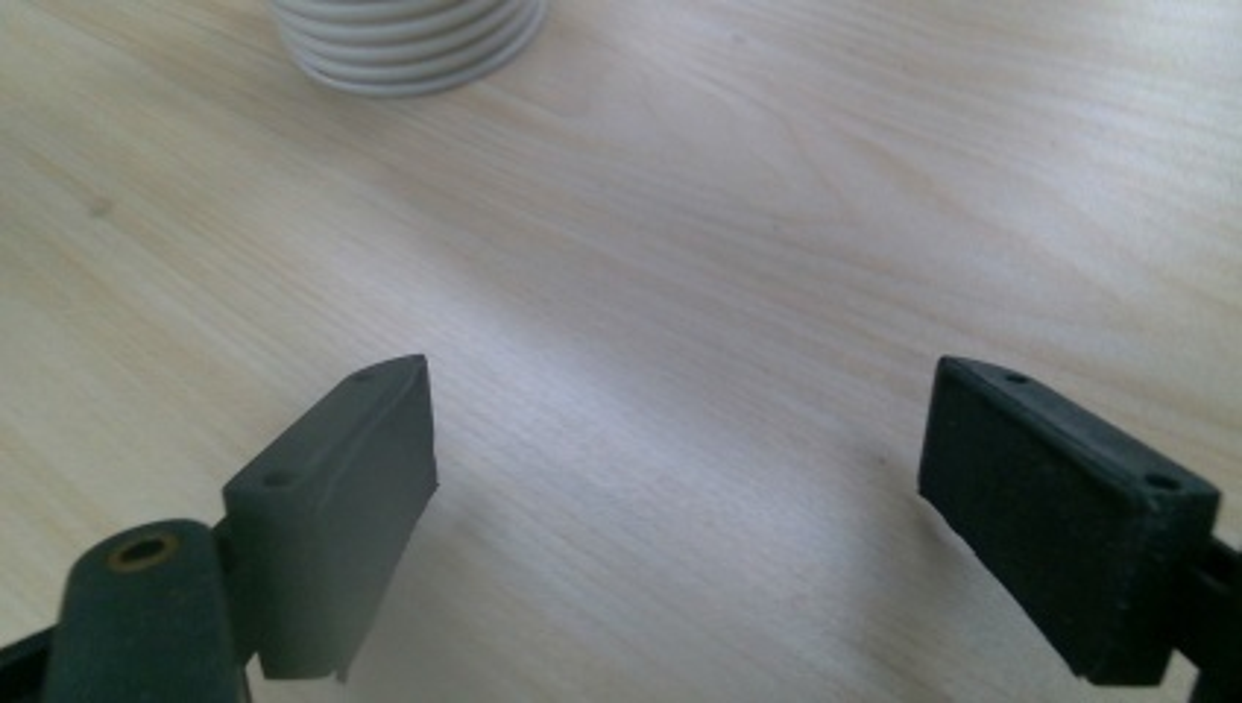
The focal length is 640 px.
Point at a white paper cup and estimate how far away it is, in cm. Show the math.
Position in the image: (376, 48)
Endpoints: (288, 48), (519, 48)
Apparent size = 519 - 288 = 231 px
Physical size ~ 5.7 cm
Distance = focal length * physical size / apparent size = 640 * 5.7 / 231 = 15.8 cm
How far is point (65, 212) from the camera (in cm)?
14.5
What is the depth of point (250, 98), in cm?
16.3
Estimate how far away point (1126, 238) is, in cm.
13.2
